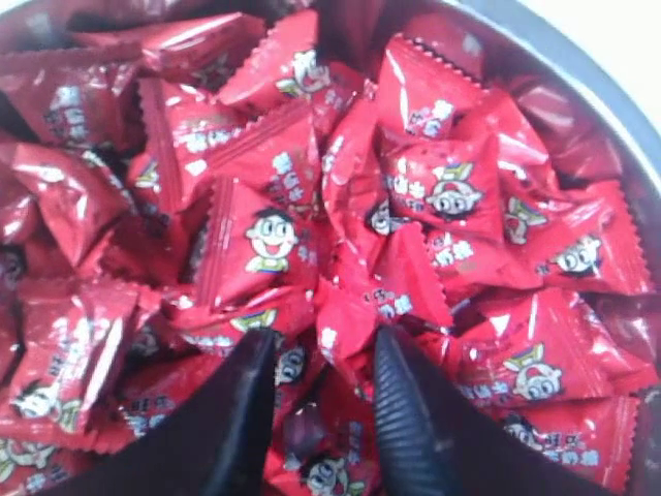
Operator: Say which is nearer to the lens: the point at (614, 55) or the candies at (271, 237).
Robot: candies at (271, 237)
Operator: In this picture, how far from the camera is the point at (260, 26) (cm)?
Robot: 12.2
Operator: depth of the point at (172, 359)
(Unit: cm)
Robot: 13.5
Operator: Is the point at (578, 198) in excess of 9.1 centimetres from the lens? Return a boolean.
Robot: true
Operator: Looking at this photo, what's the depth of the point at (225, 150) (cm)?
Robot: 12.3
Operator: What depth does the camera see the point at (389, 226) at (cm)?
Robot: 13.1
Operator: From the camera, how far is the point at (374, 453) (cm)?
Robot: 13.5
